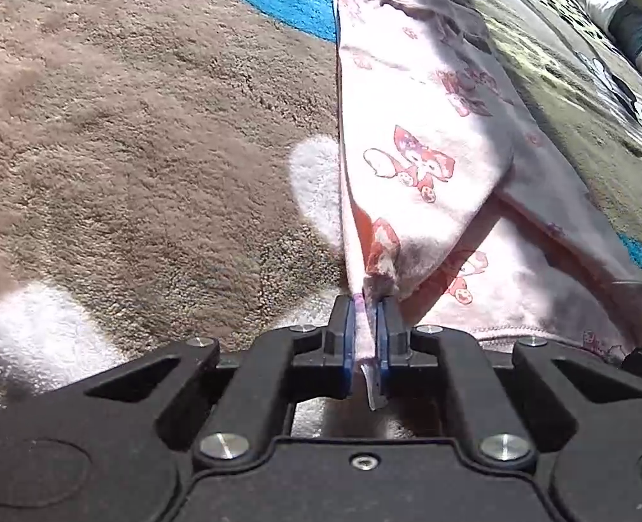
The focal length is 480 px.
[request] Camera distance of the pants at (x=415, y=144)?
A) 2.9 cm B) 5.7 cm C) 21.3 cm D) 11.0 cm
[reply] C
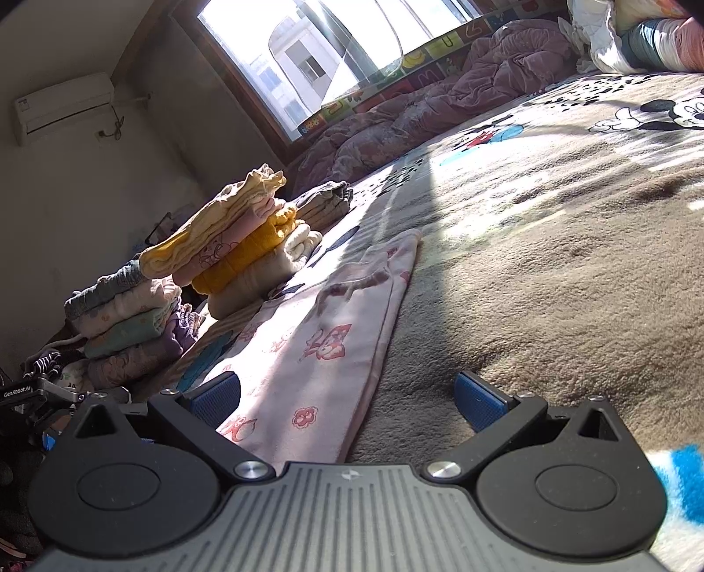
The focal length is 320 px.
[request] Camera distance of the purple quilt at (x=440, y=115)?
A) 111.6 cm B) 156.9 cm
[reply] A
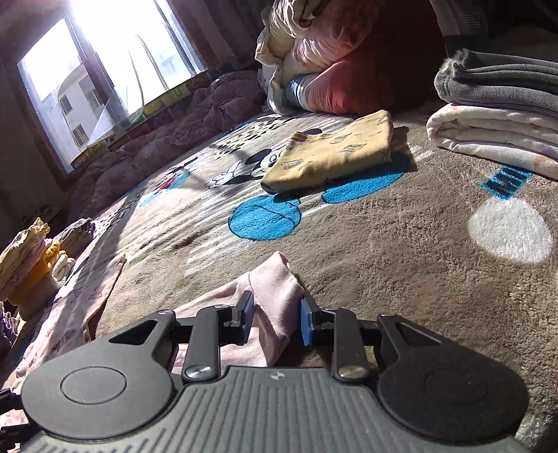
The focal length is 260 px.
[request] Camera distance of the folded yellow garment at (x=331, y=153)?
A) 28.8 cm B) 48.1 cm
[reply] A
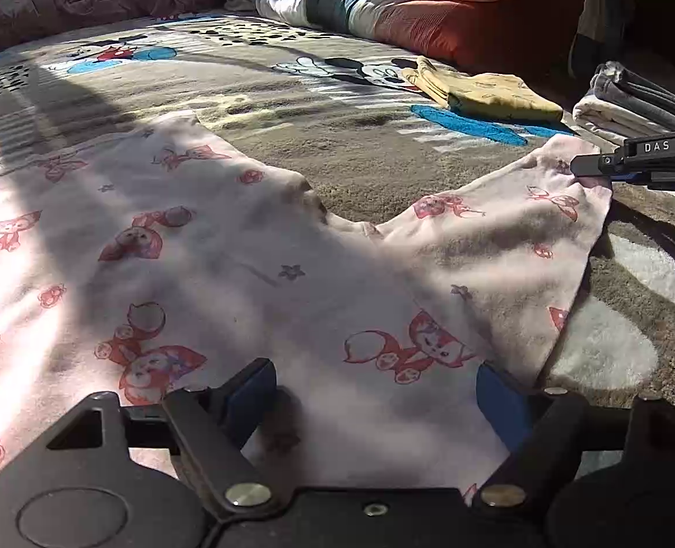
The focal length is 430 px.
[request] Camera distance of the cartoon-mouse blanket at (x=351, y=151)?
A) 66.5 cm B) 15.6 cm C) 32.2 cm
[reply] C
